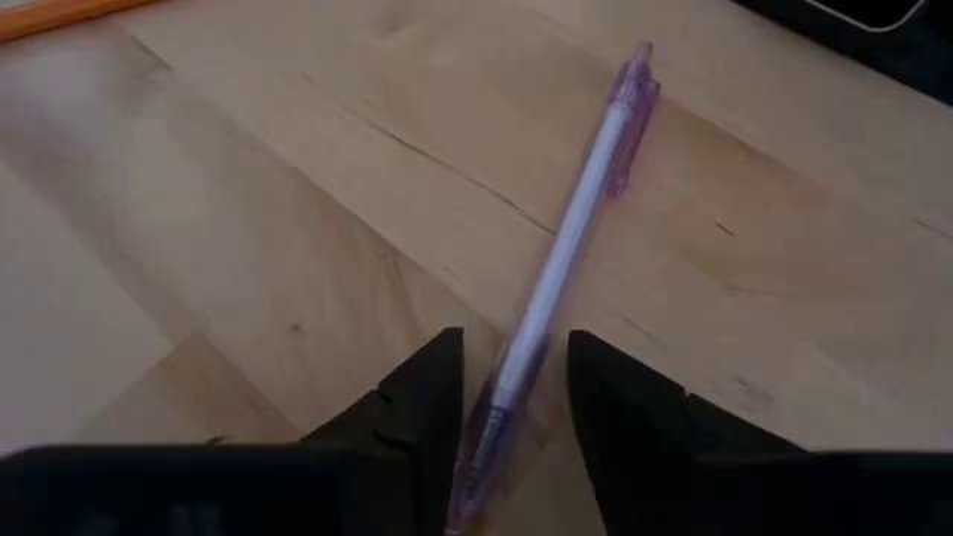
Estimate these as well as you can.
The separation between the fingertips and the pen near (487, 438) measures 2.0 cm.
